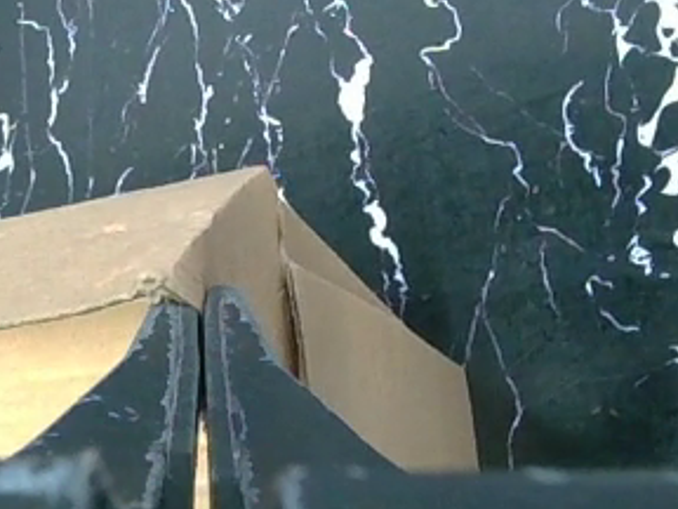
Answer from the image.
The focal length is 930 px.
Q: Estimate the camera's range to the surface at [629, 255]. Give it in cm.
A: 33.3 centimeters.
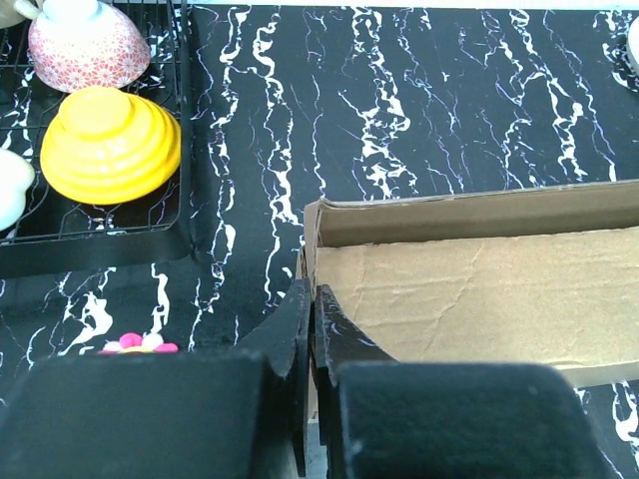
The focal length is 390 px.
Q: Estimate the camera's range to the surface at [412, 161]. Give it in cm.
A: 40.7 centimeters.
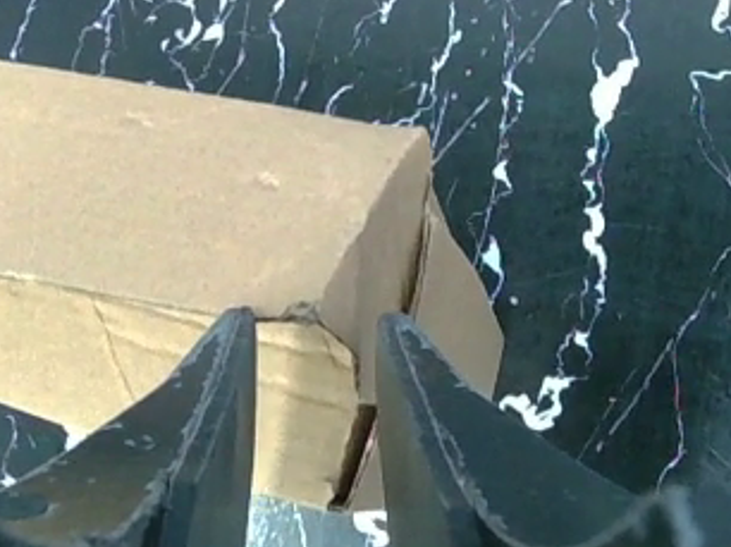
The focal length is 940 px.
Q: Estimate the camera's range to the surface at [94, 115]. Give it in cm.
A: 19.7 centimeters.
